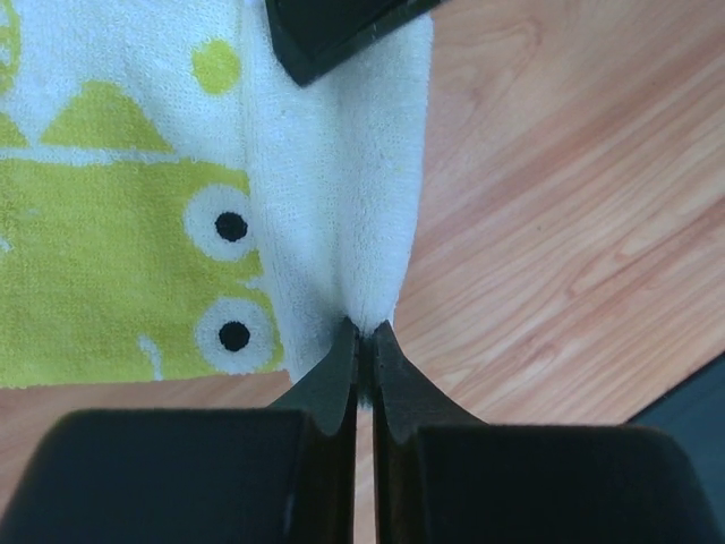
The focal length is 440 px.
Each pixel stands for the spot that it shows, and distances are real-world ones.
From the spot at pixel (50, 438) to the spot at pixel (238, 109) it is 109 mm.
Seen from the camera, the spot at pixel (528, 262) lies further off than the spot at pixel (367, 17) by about 74 mm.
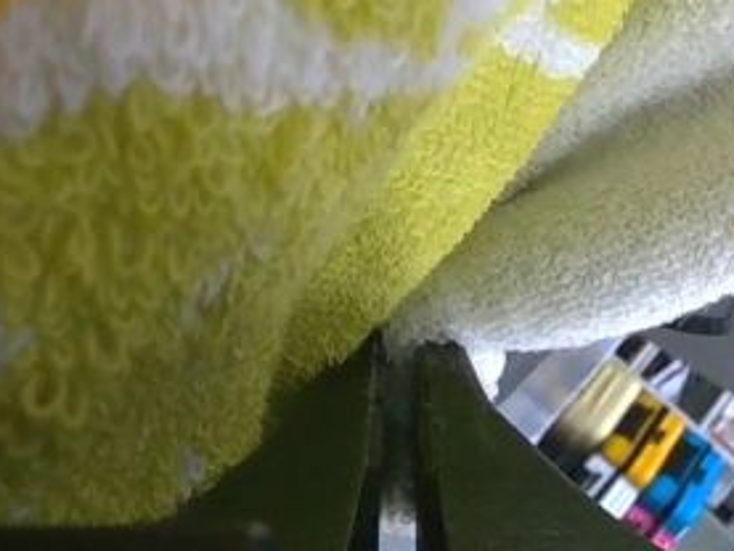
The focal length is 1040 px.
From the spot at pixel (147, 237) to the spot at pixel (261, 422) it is 37 mm.
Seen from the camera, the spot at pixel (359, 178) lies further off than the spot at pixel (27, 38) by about 30 mm.
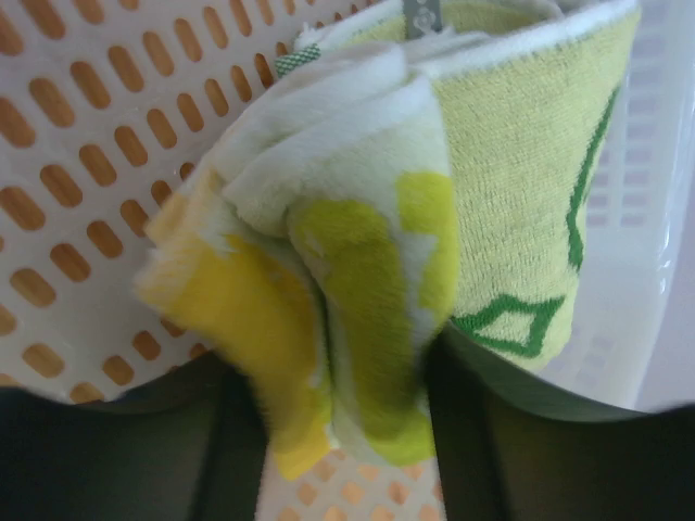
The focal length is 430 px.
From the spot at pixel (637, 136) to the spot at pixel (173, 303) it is 179 mm.
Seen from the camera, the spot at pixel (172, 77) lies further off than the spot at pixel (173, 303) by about 24 mm.
